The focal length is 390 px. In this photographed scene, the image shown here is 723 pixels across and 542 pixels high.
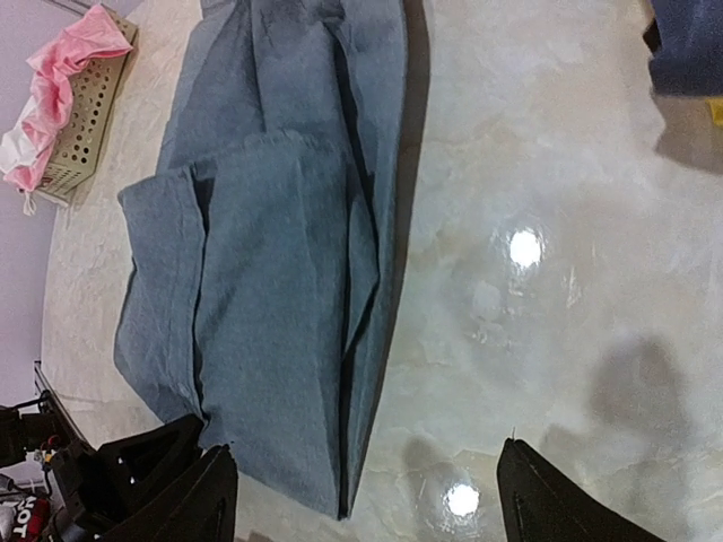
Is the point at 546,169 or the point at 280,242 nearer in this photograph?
the point at 546,169

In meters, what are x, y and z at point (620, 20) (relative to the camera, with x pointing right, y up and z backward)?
(0.129, 0.124, -0.134)

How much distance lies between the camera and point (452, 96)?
180mm

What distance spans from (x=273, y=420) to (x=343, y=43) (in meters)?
0.22

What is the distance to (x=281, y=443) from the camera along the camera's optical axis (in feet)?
0.64

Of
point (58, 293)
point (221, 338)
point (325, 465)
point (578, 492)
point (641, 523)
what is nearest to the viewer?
point (578, 492)

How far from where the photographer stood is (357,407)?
18.1 cm

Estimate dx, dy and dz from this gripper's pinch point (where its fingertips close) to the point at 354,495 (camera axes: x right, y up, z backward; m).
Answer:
(-0.006, -0.068, -0.089)

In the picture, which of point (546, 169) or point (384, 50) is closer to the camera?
point (546, 169)

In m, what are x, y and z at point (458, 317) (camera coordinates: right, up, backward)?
(0.042, -0.021, -0.167)

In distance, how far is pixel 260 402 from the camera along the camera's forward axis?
201 mm

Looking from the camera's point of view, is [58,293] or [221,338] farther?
[58,293]

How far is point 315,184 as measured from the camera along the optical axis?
0.18 m

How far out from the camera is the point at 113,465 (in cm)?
19.1

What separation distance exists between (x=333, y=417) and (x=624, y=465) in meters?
0.14

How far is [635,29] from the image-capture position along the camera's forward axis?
0.13 metres

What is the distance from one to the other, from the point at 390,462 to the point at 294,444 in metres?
0.05

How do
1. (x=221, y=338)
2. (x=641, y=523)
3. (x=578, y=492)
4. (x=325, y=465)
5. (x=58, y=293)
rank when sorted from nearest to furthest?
1. (x=578, y=492)
2. (x=641, y=523)
3. (x=325, y=465)
4. (x=221, y=338)
5. (x=58, y=293)

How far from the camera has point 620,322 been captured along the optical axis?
130 millimetres

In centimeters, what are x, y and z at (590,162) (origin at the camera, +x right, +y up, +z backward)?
(9.8, 4.7, -14.2)

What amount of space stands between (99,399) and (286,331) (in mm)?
341

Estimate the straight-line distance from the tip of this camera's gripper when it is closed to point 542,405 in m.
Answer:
0.09

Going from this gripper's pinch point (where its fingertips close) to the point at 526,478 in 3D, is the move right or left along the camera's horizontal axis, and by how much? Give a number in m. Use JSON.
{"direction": "right", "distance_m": 0.037}

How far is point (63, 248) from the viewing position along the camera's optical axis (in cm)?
49.4

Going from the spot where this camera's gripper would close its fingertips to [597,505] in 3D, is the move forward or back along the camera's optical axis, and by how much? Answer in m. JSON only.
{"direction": "back", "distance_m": 0.037}

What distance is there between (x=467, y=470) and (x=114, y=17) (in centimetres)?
70.0

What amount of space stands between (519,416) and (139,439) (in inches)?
9.21
